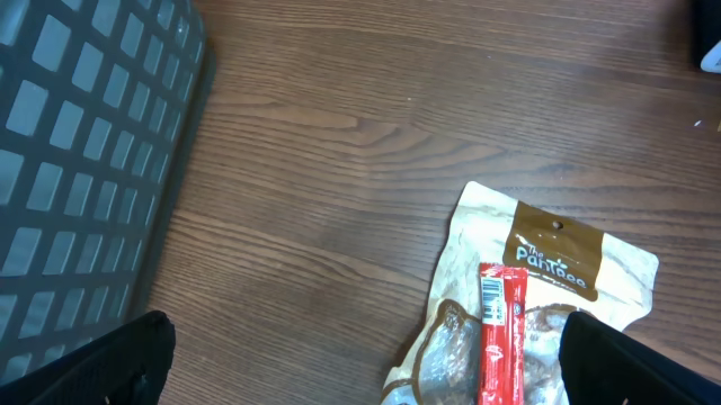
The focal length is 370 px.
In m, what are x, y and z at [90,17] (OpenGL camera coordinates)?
(-0.156, 0.106, -0.206)

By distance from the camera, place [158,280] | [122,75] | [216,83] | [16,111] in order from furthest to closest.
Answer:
[216,83] → [158,280] → [122,75] → [16,111]

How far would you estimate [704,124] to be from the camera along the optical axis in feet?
0.970

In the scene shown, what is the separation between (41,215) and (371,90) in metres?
0.258

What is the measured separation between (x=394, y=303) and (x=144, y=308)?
22.6 cm

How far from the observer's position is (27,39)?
0.176 meters

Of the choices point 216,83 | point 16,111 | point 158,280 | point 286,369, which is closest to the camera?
point 16,111

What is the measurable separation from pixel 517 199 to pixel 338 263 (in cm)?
16.0

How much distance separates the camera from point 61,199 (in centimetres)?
21.1

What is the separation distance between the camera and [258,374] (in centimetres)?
30.5

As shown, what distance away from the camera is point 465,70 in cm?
33.2

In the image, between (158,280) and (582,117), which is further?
(158,280)

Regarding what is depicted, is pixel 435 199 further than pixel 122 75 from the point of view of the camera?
Yes

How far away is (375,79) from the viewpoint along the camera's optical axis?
34.2cm

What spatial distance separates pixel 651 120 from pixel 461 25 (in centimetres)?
18.3

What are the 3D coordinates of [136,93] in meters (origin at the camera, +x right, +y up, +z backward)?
(-0.158, 0.077, -0.253)

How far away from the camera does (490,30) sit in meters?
0.336

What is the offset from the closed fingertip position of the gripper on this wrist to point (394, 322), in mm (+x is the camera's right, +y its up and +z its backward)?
(27, -63, -203)

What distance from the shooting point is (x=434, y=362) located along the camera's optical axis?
271 millimetres

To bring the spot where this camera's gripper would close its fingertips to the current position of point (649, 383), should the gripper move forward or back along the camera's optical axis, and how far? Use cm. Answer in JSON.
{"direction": "back", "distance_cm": 3.3}

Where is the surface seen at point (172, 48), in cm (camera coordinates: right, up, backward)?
(-14.8, 12.1, -28.2)

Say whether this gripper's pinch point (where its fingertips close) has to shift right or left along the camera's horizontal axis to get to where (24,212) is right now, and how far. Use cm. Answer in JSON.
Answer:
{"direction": "left", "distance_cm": 17.8}

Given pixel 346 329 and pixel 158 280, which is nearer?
pixel 346 329

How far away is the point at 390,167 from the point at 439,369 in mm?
168

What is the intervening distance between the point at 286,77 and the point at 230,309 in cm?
22.3

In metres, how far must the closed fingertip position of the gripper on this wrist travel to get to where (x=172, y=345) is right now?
0.049

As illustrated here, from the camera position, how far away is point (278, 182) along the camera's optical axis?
1.099 ft
